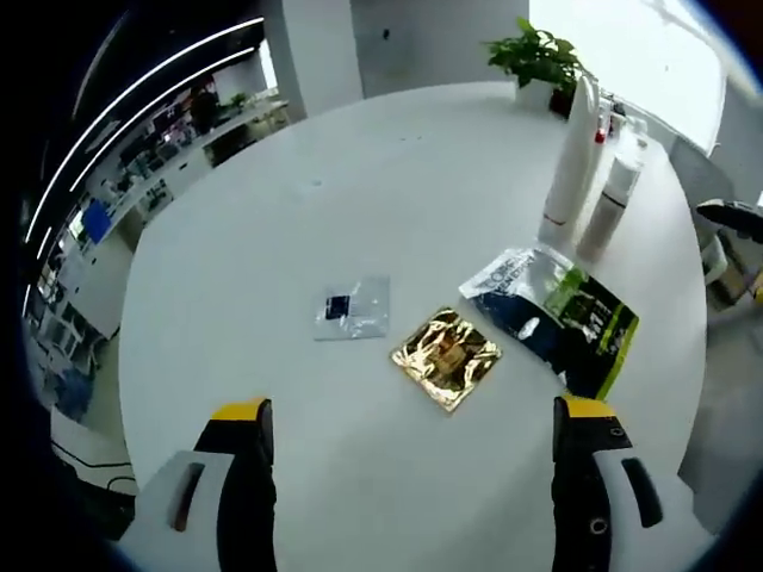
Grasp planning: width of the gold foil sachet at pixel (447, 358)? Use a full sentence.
For the gold foil sachet at pixel (447, 358), the width is 6.1 cm.
